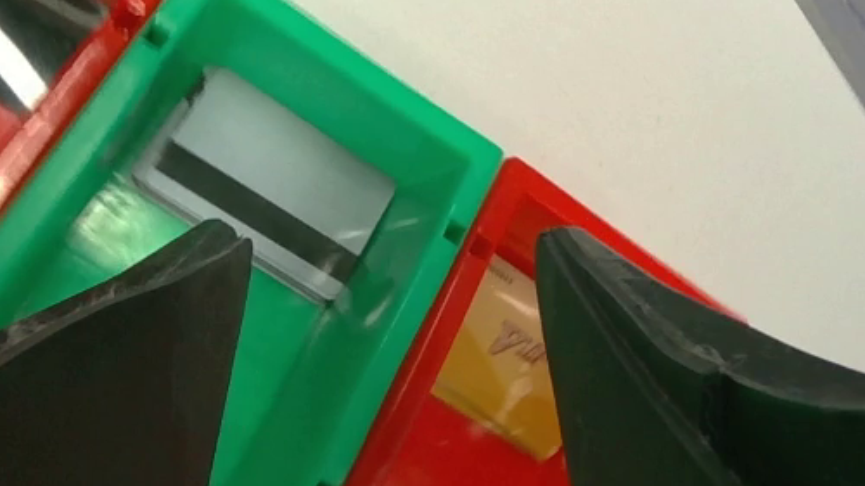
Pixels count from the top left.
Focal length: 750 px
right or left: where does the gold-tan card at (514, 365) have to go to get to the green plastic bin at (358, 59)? Left
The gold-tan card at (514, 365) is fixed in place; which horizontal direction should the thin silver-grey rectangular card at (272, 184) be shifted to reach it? Right
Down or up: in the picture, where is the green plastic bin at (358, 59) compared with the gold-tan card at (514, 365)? Up
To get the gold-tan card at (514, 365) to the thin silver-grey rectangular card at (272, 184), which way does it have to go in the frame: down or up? Up
